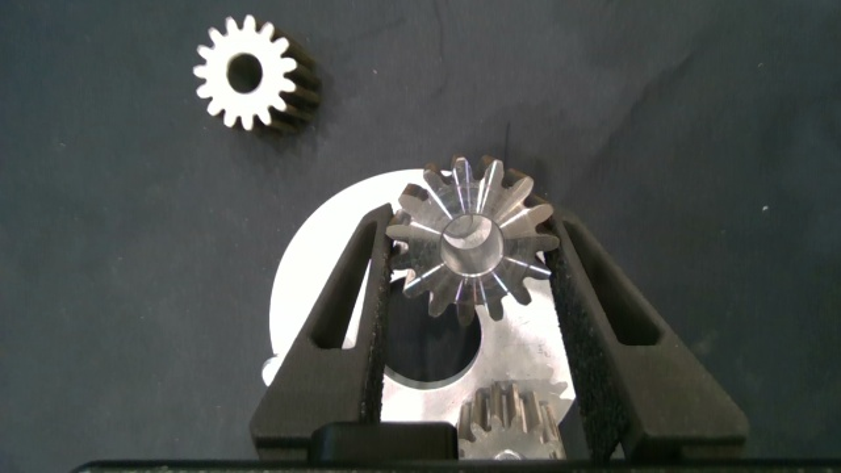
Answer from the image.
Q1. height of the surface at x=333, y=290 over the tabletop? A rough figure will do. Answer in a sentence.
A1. It's 0.10m up.

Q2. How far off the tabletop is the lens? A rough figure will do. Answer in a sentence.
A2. The camera is at 0.18m.

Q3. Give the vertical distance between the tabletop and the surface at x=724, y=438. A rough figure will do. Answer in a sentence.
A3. Its height is 0.12m.

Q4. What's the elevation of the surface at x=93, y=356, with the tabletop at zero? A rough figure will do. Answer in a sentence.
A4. Its height is 0.00m.

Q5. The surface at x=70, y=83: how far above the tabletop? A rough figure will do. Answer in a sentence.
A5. It's 0.00m up.

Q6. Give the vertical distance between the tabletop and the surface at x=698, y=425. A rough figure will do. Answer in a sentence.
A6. It's 0.12m up.

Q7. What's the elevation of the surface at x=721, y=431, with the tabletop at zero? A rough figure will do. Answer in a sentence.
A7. It's 0.12m up.

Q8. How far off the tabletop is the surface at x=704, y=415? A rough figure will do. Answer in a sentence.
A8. It's 0.11m up.

